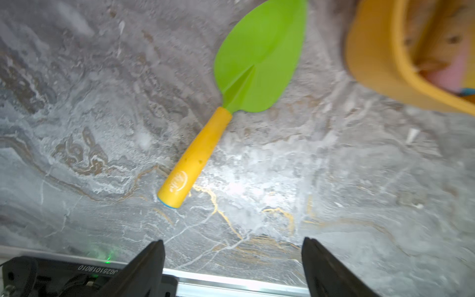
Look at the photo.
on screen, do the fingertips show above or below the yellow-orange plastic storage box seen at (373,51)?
Below.
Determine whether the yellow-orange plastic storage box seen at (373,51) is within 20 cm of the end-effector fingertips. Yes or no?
Yes.
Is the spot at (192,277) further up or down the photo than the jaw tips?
Down.
